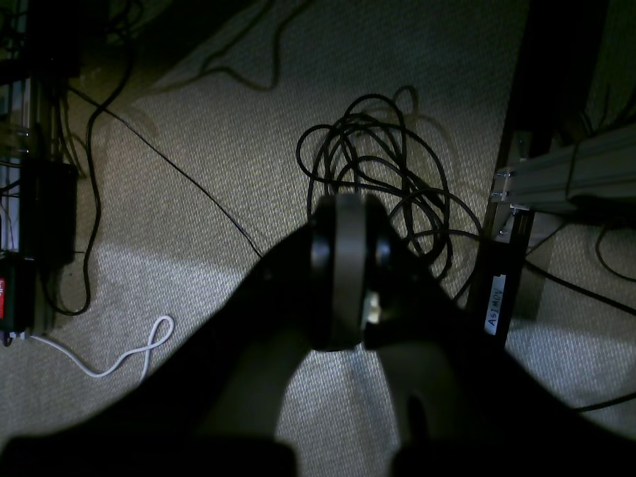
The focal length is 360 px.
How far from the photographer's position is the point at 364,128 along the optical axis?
29.11 inches

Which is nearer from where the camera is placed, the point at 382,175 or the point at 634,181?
the point at 634,181

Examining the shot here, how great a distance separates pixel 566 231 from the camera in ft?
2.166

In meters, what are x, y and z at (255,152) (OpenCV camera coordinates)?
(-0.134, -0.188, 0.803)

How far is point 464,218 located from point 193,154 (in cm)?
61.0

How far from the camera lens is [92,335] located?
954 mm

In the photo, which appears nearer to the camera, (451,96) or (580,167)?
(580,167)

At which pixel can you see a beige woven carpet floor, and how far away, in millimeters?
[203,165], 836 millimeters

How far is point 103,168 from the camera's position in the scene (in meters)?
0.900

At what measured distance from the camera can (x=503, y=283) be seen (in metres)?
0.673

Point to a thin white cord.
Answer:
(101, 375)

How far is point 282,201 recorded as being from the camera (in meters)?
0.798

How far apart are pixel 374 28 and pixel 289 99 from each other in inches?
8.79

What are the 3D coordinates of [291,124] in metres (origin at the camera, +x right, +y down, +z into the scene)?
(-0.055, -0.242, 0.778)

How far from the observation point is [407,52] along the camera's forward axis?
706mm

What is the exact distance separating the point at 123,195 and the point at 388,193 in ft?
2.044

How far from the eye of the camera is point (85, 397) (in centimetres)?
97.8

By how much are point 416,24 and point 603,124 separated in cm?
40.5

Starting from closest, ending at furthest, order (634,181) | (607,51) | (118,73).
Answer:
(634,181)
(607,51)
(118,73)

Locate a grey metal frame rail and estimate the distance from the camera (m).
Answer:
(635, 165), 0.278 m
